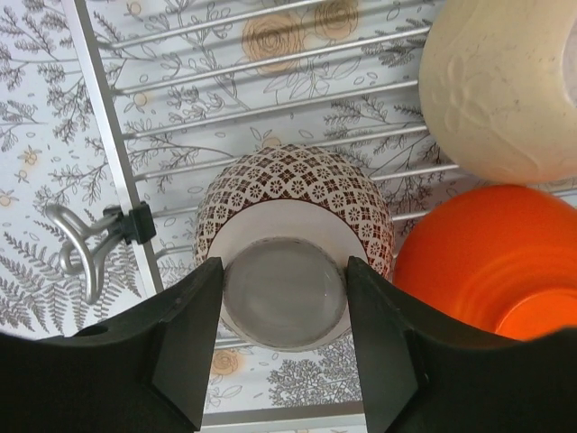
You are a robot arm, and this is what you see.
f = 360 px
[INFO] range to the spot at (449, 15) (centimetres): 16
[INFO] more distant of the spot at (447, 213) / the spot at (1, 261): spot at (1, 261)
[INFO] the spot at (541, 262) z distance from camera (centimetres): 15
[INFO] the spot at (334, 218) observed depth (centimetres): 15
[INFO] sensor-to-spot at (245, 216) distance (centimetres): 15
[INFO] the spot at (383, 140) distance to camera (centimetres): 23
